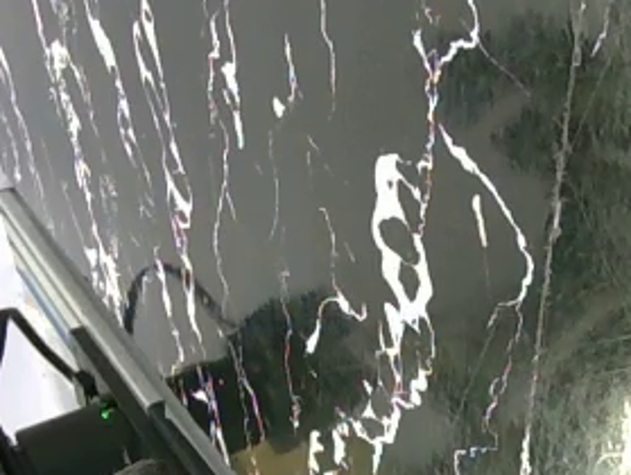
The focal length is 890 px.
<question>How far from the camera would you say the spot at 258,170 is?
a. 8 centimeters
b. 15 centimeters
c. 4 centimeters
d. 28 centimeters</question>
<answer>d. 28 centimeters</answer>
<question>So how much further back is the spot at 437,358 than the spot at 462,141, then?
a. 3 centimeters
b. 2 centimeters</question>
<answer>a. 3 centimeters</answer>
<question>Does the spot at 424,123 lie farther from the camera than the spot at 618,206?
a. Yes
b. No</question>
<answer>a. Yes</answer>
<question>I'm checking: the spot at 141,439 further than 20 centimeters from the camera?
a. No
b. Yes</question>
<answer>b. Yes</answer>
